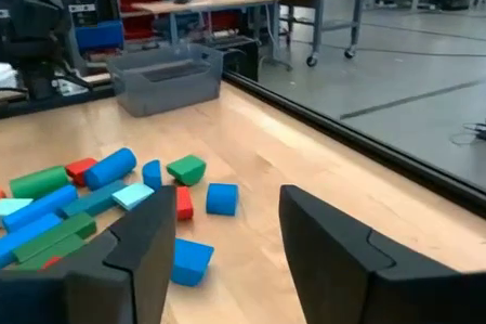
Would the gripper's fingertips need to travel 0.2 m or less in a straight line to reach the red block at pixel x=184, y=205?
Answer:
No
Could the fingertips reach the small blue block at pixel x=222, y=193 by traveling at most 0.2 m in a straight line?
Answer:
No
